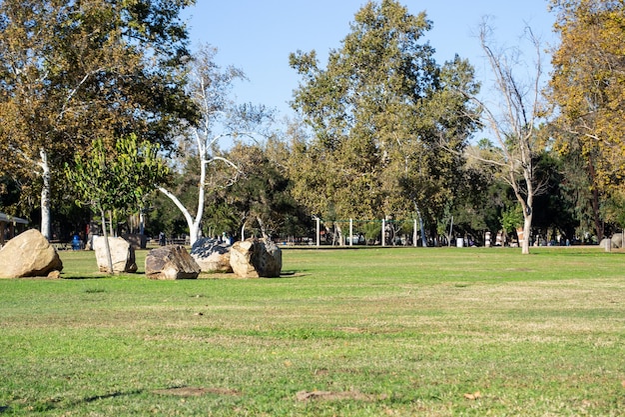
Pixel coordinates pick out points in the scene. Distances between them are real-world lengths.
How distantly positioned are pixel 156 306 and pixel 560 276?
1505 cm

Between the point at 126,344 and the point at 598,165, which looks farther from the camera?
the point at 598,165

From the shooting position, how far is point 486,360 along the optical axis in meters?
10.1

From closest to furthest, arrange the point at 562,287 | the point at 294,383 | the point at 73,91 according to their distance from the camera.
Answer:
the point at 294,383 → the point at 562,287 → the point at 73,91

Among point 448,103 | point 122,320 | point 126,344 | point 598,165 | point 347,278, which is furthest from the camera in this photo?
point 448,103

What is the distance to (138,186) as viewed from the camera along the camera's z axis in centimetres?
3031

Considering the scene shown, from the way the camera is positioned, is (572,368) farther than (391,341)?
No

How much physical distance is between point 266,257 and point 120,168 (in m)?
5.58

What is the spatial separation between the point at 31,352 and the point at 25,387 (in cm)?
256

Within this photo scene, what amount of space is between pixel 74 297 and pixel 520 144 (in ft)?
124

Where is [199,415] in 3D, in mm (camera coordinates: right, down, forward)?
(-872, 1591, 7168)

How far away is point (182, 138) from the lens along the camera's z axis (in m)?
67.5

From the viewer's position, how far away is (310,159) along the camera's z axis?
73812 mm

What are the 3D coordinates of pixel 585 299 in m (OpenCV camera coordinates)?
(5.62, 1.87, 19.16)

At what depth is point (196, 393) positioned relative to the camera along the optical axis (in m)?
8.08

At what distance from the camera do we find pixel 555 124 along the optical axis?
45969 millimetres

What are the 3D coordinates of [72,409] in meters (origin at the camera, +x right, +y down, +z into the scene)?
(-1.92, 1.60, 7.45)

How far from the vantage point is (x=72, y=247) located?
78.2m

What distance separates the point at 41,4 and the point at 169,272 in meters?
17.7

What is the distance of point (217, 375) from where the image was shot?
905 centimetres

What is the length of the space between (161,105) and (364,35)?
109 feet

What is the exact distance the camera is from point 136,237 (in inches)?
2768
